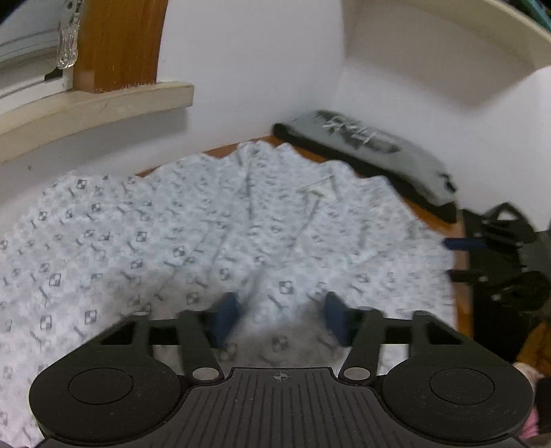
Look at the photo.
1. what's the gap in depth from the point at column 434, row 271 to the point at column 307, row 96
I need it in inches. Reply in plain English.
I'd say 11.9 inches.
2. From the camera, how far is the garment near column 172, row 223, in inches? Reply in plain English.
I'd say 8.1 inches.
3. I need to know: is the point at column 379, row 77 over 40 inches from the camera?
No
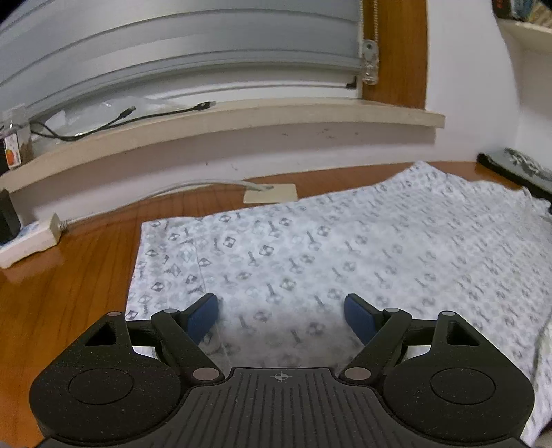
4. From the camera, how far is the white patterned garment near column 345, row 248, in inches? Reply in plain English.
I'd say 8.8 inches.
5. I need to know: is the beige plate near column 271, row 193 over 7 inches from the camera?
Yes
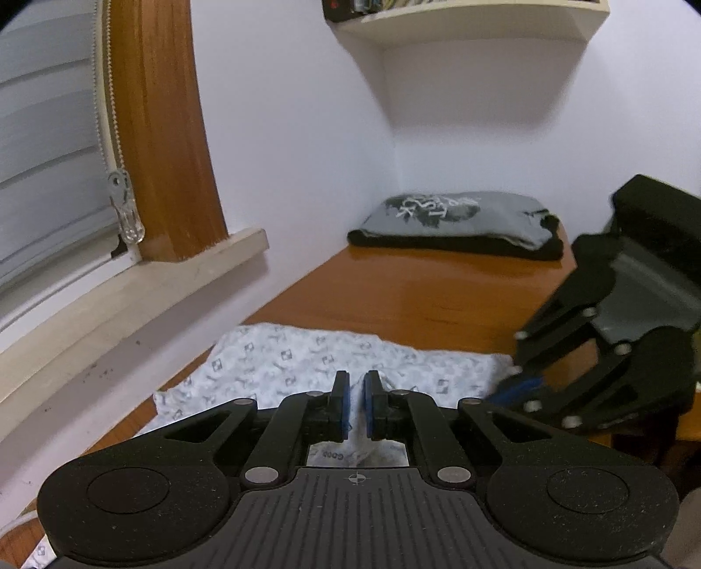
6. From the camera, how far is the white patterned garment near column 307, row 363, in inches? Reply in plain English.
I'd say 11.3 inches.
7. I need to know: is the wooden tabletop near column 420, row 298 over 30 inches from the camera?
No
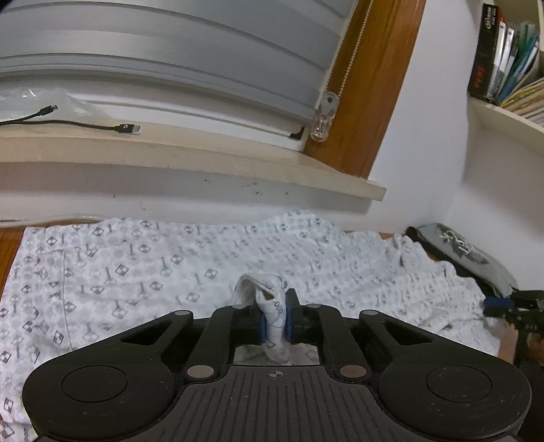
8. From the camera, how far is the white garment near column 174, row 259, in inches? Reply in plain English.
I'd say 9.3 inches.
9. I need to know: is the point at column 323, row 120 over 10 inches from the camera?
Yes
